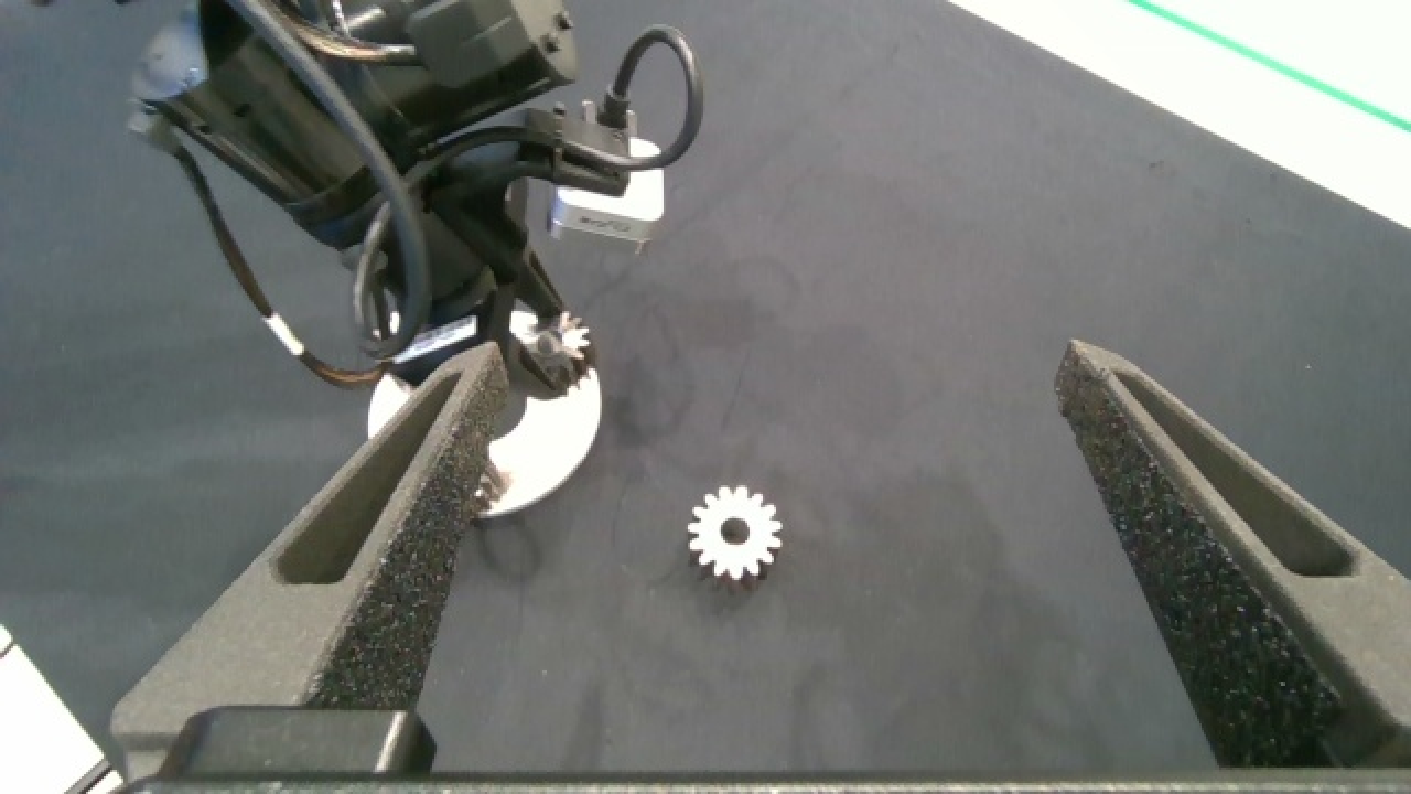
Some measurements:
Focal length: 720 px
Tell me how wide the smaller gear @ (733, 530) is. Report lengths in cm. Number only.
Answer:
5.0
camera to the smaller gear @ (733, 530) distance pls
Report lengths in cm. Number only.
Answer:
40.2
